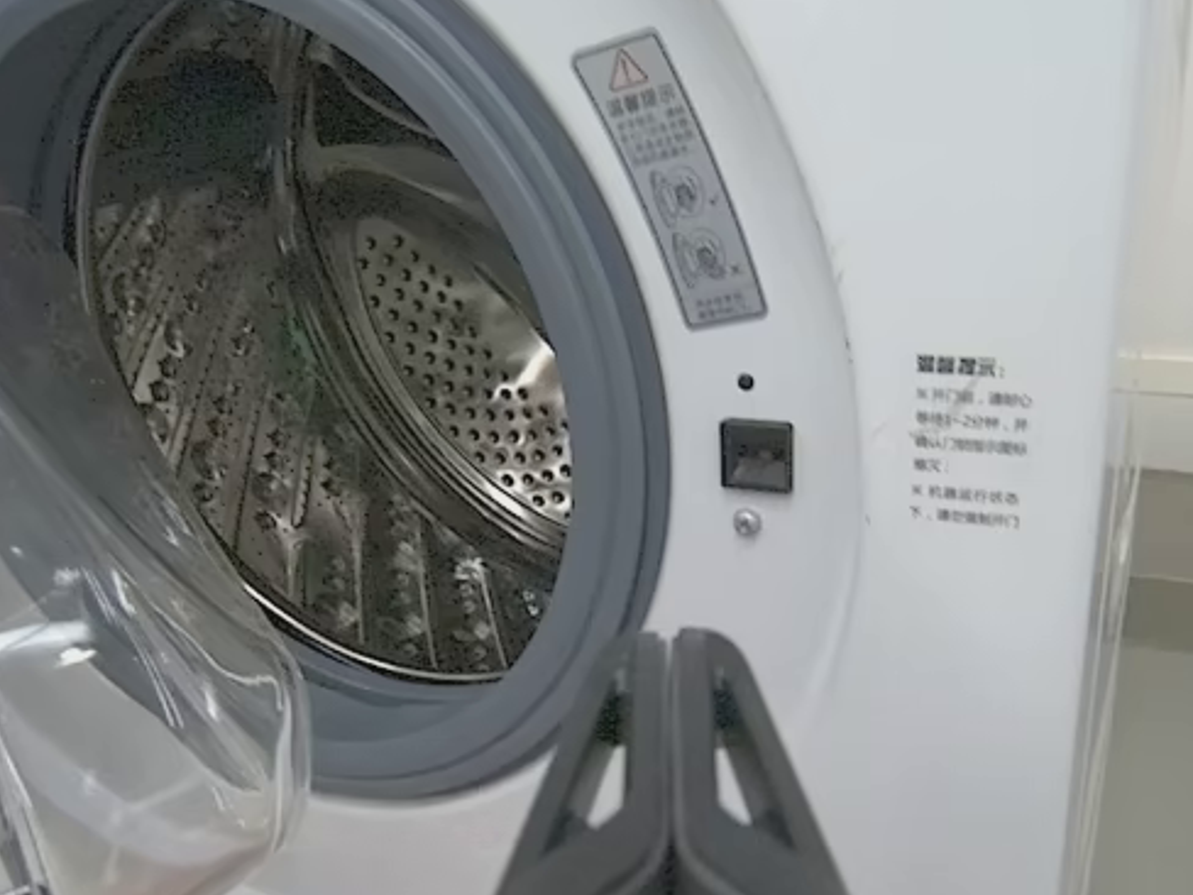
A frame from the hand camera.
To pick up the printed notice located at (x=966, y=404), how wide is it across? Give it in cm. Round it. Write numbers in words.
three centimetres
What would the printed notice located at (x=966, y=404) measure tip to tip? Give it in cm. Round it. Write numbers in words.
five centimetres
